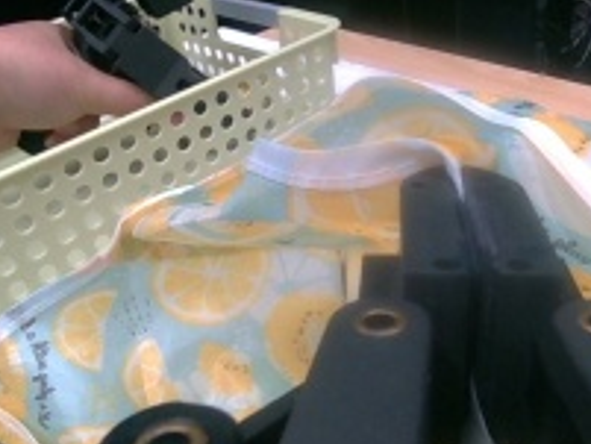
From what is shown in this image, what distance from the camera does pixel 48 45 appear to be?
0.399 meters

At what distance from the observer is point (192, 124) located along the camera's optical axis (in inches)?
14.33

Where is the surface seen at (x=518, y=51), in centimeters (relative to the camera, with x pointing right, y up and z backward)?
(59.2, 45.3, -161.2)

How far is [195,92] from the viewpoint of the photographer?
0.357 meters

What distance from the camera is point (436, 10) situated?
1492 millimetres

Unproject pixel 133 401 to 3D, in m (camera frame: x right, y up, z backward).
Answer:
(-0.060, -0.068, -0.258)

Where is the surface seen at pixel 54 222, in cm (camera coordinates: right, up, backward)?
(-11.3, 0.0, -33.1)

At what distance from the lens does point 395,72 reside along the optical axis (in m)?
0.553

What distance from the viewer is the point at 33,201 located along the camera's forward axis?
0.321m

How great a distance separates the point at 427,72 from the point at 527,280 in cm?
50.0

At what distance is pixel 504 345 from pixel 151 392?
0.203 m

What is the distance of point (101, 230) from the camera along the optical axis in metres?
0.351

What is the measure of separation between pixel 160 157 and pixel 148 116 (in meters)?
0.025

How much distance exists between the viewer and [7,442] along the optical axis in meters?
0.273

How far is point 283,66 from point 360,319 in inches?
13.26

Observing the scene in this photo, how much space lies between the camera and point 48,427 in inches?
10.36

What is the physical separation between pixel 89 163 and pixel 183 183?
57 millimetres

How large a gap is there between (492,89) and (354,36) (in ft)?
0.669
